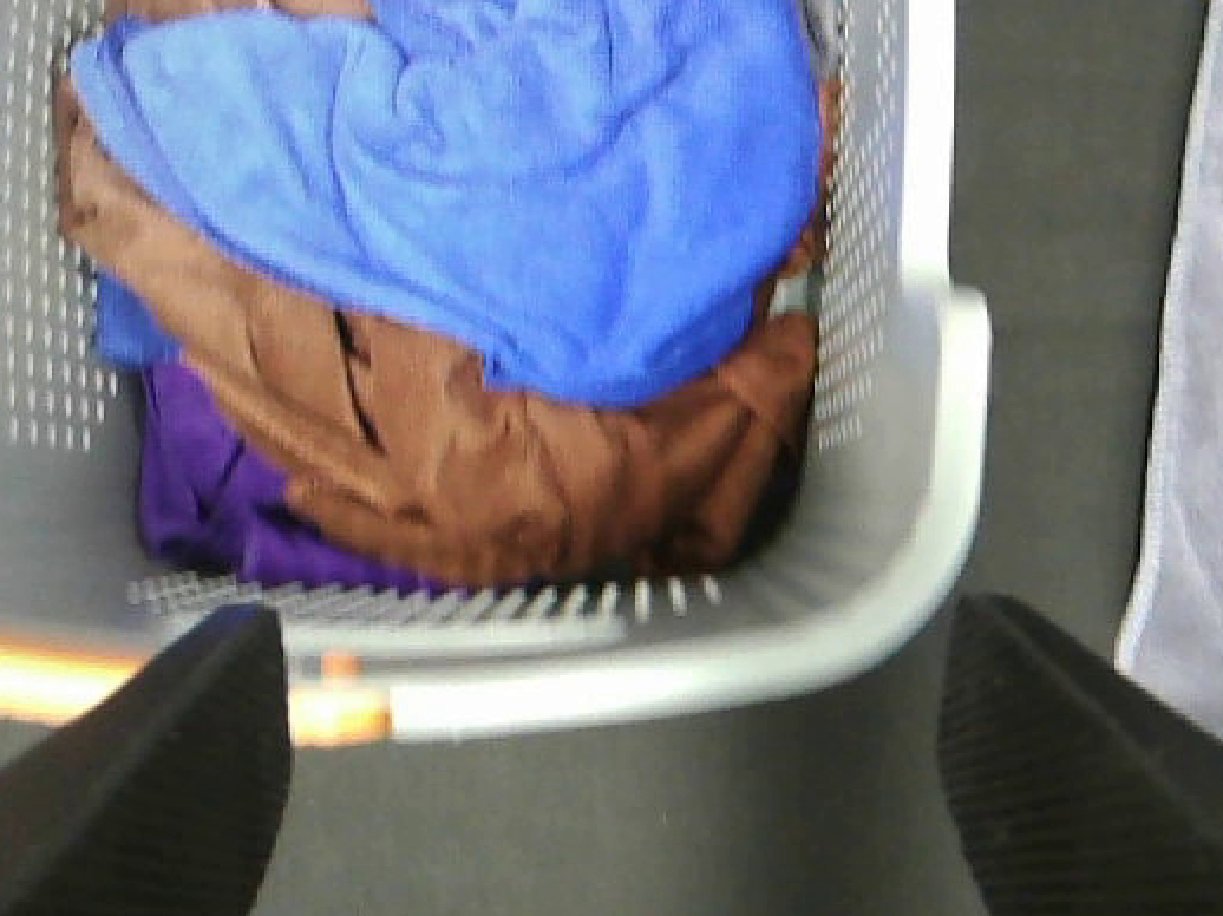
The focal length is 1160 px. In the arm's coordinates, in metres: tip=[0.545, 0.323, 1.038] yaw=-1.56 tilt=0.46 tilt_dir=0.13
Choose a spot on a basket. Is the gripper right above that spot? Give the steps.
Basket: pixel (15, 600)
Spot straight below the gripper: (639, 552)
Gap right in the image ≈ -0.151 m
Gap up in the image ≈ -0.009 m
Image right, in the arm's axes = (cos(yaw), sin(yaw)) = (cos(-1.56), sin(-1.56)) = (0.011, -1.000)
Image up, in the arm's axes = (-sin(yaw), cos(yaw)) = (1.000, 0.011)
Move = gap right * image right + gap up * image up = -0.151 * (0.011, -1.000) + (-0.009) * (1.000, 0.011) = (-0.011, 0.151) m
Target = tip + move = (0.545, 0.323) + (-0.011, 0.151) = (0.534, 0.474) m
Distance to move = sqrt((-0.011)^2 + 0.151^2) = 0.151 m
Lined up (within 0.02 m)? 0.151 >= 0.02, so no
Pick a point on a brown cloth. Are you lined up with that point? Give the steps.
Brown cloth: pixel (452, 478)
Spot straight below the gripper: (639, 552)
Gap right in the image ≈ -0.057 m
Gap up in the image ≈ 0.023 m
Image right, in the arm's axes = (cos(yaw), sin(yaw)) = (cos(-1.56), sin(-1.56)) = (0.011, -1.000)
Image up, in the arm's axes = (-sin(yaw), cos(yaw)) = (1.000, 0.011)
Move = gap right * image right + gap up * image up = -0.057 * (0.011, -1.000) + 0.023 * (1.000, 0.011) = (0.022, 0.057) m
Target = tip + move = (0.545, 0.323) + (0.022, 0.057) = (0.567, 0.380) m
Distance to move = sqrt(0.022^2 + 0.057^2) = 0.061 m
Lined up (within 0.02 m)? 0.061 >= 0.02, so no
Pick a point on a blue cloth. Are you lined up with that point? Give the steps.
Blue cloth: pixel (551, 168)
Spot straight below the gripper: (639, 552)
Gap right in the image ≈ -0.030 m
Gap up in the image ≈ 0.122 m
Image right, in the arm's axes = (cos(yaw), sin(yaw)) = (cos(-1.56), sin(-1.56)) = (0.011, -1.000)
Image up, in the arm's axes = (-sin(yaw), cos(yaw)) = (1.000, 0.011)
Move = gap right * image right + gap up * image up = -0.030 * (0.011, -1.000) + 0.122 * (1.000, 0.011) = (0.122, 0.031) m
Target = tip + move = (0.545, 0.323) + (0.122, 0.031) = (0.667, 0.354) m
Distance to move = sqrt(0.122^2 + 0.031^2) = 0.126 m
Lined up (within 0.02 m)? 0.126 >= 0.02, so no
